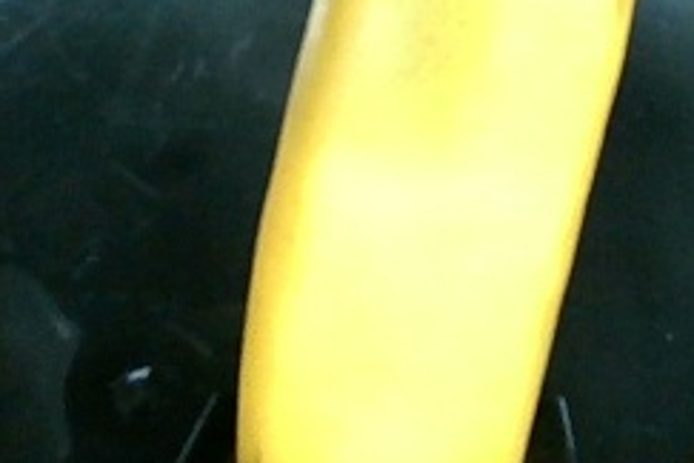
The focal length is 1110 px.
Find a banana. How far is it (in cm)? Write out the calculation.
Location: (461, 52)
Endpoints: (265, 195), (571, 255)
Apparent size = √((571 - 265)² + (255 - 195)²) = 312 px
Physical size ≈ 3.6 cm
Depth = focal length × physical size / apparent size = 1110 × 3.6 / 312 = 12.8 cm
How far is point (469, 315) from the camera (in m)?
0.12
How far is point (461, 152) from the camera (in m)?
0.12
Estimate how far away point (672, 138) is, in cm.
18.7
